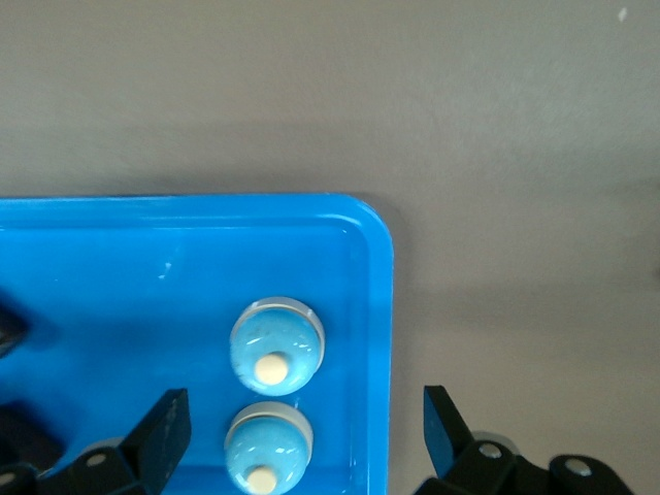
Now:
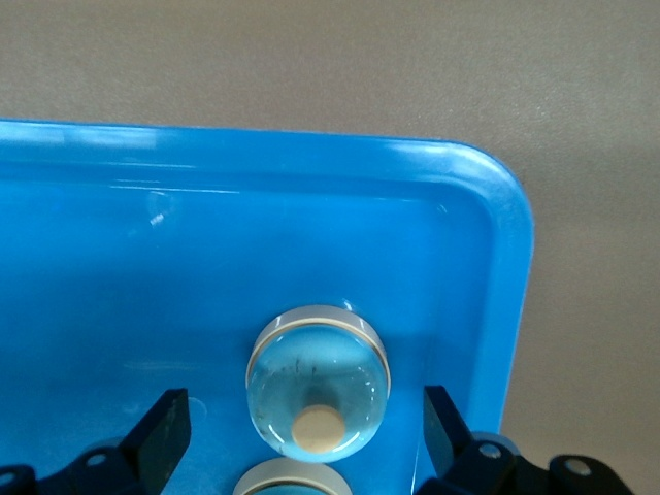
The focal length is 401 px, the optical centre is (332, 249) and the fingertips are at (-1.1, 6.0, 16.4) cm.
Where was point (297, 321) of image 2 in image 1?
[260, 306]
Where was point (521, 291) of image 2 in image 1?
[389, 281]
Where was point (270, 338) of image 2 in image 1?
[244, 317]
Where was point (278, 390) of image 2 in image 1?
[247, 347]
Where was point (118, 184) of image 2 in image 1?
[146, 227]
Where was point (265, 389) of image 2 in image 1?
[240, 348]
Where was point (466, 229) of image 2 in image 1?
[358, 245]
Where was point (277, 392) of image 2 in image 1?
[247, 349]
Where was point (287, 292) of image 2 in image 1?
[255, 288]
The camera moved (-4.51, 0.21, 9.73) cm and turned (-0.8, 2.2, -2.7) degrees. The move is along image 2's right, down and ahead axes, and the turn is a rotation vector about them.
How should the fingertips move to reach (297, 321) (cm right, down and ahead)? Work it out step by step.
In image 1: (260, 306)
Lens distortion: small
With the camera's turn undone = (260, 306) rotated by (0.8, -2.2, 2.7) degrees = (242, 297)
Disparity in x = 242 − 297 = -55 px
Pixels from centre = 242 − 332 = -90 px
Depth = (focal length × move right − pixels from centre × move ahead) ÷ disparity = (401 × (-4.51) − (-90) × 9.73) ÷ (-55) = (-1808.51 − (-875.7)) ÷ (-55) = -932.81 ÷ (-55) = 17.0 cm
Right of the camera = (x − centre x) × depth ÷ focal length = (297 − 332) × 17.0 ÷ 401 = -1.5 cm
Down from the camera = (y − centre y) × depth ÷ focal length = (321 − 249) × 17.0 ÷ 401 = 3.1 cm
Offset = (right, down, depth) − fingertips = (-1.5, 3.1, 17.0) − (-1.1, 6.0, 16.4) = (-0.4, -2.9, 0.6) cm
If I closed now, would that point be between the fingertips? no
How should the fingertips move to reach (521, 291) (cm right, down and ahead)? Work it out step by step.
In image 1: (389, 281)
Lens distortion: small
With the camera's turn undone = (389, 281) rotated by (0.8, -2.2, 2.7) degrees = (372, 278)
Disparity in x = 372 − 521 = -149 px
Pixels from centre = 372 − 332 = 40 px
Depth = (focal length × move right − pixels from centre × move ahead) ÷ disparity = (401 × (-4.51) − 40 × 9.73) ÷ (-149) = (-1808.51 − 389.2) ÷ (-149) = -2197.71 ÷ (-149) = 14.7 cm
Right of the camera = (x − centre x) × depth ÷ focal length = (521 − 332) × 14.7 ÷ 401 = 6.9 cm
Down from the camera = (y − centre y) × depth ÷ focal length = (291 − 249) × 14.7 ÷ 401 = 1.5 cm
Offset = (right, down, depth) − fingertips = (6.9, 1.5, 14.7) − (-1.1, 6.0, 16.4) = (8.0, -4.5, -1.7) cm
If I closed now, would that point be between the fingertips? no
